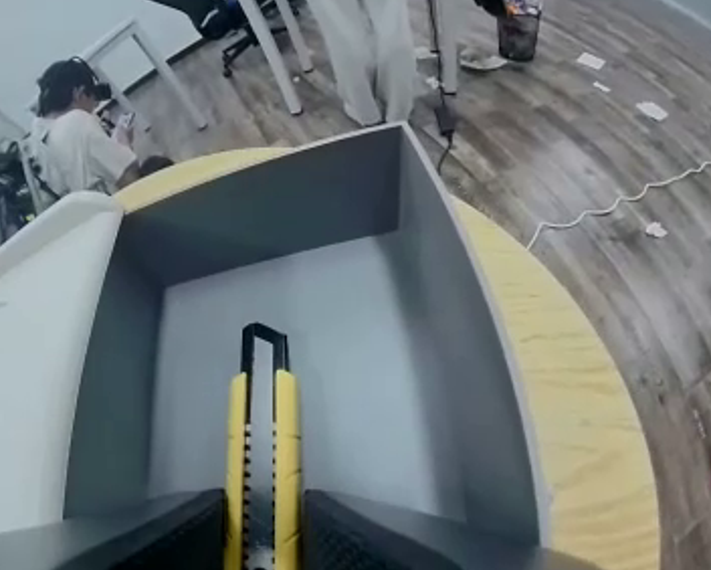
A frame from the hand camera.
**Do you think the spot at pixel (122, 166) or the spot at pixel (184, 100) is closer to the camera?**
the spot at pixel (122, 166)

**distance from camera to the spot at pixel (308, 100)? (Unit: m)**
about 1.44 meters

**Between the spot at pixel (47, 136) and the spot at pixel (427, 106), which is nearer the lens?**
the spot at pixel (47, 136)

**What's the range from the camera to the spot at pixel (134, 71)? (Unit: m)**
about 2.24 meters

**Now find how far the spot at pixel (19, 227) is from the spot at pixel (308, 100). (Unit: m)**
about 1.35 meters

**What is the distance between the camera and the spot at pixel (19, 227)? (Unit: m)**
about 0.57 meters

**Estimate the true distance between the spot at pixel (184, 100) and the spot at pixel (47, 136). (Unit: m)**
about 1.04 meters

